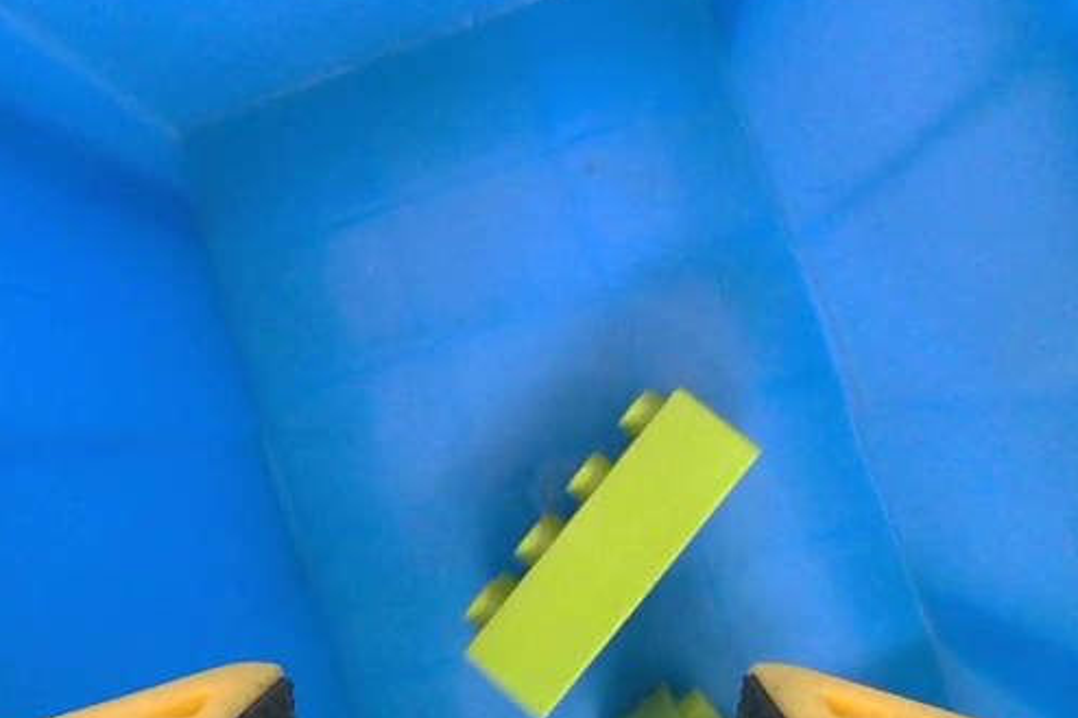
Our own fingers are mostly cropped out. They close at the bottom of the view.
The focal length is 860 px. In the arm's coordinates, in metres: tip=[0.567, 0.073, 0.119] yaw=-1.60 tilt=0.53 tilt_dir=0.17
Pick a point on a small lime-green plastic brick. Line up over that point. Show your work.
Small lime-green plastic brick: at (544, 623)
Going straight down, the gripper lands at: (555, 594)
Offset right in the image ≈ -0.003 m
Offset up in the image ≈ -0.005 m
Image right, in the arm's axes = (cos(yaw), sin(yaw)) = (cos(-1.60), sin(-1.60)) = (-0.029, -1.000)
Image up, in the arm's axes = (-sin(yaw), cos(yaw)) = (1.000, -0.029)
Move = offset right · image right + offset up · image up = -0.003 · (-0.029, -1.000) + (-0.005) · (1.000, -0.029) = (-0.005, 0.003) m
Target = tip + move = (0.567, 0.073) + (-0.005, 0.003) = (0.562, 0.076) m
Length of the move = √((-0.005)² + 0.003²) = 0.006 m
Lined up to begin with (within 0.02 m)? 0.006 < 0.02, so yes
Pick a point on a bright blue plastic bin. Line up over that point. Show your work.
Bright blue plastic bin: at (265, 214)
Going straight down, the gripper lands at: (555, 594)
Offset right in the image ≈ -0.069 m
Offset up in the image ≈ 0.081 m
Image right, in the arm's axes = (cos(yaw), sin(yaw)) = (cos(-1.60), sin(-1.60)) = (-0.029, -1.000)
Image up, in the arm's axes = (-sin(yaw), cos(yaw)) = (1.000, -0.029)
Move = offset right · image right + offset up · image up = -0.069 · (-0.029, -1.000) + 0.081 · (1.000, -0.029) = (0.083, 0.067) m
Target = tip + move = (0.567, 0.073) + (0.083, 0.067) = (0.650, 0.140) m
Length of the move = √(0.083² + 0.067²) = 0.107 m
Lined up to begin with (within 0.02 m)? 0.107 ≥ 0.02, so no
